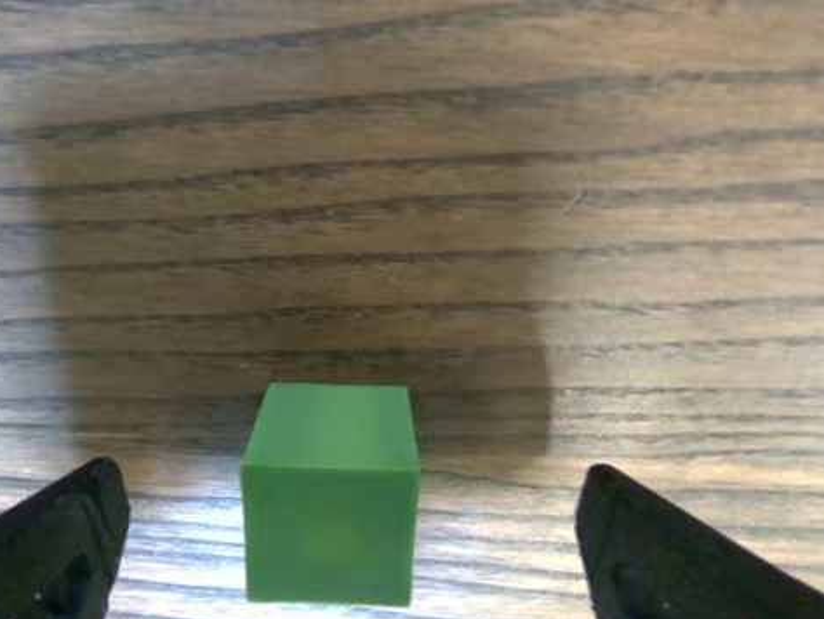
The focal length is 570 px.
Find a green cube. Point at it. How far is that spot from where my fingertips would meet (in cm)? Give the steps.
Where the fingertips would meet: at (350, 494), depth ≈ 9.9 cm
Green cube: at (329, 461), depth ≈ 8.4 cm
Forward = object depth − fingertip depth = 8.4 − 9.9 = -1.5 cm
Right of the fingertips ≈ -0.3 cm
Down from the fingertips ≈ -0.9 cm
Total distance = √(forward² + right² + down²) = √((-1.5)² + (-0.3)² + (-0.9)²) = 1.8 cm
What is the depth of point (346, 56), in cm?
9.1
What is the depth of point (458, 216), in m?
0.098
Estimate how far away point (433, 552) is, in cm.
11.9
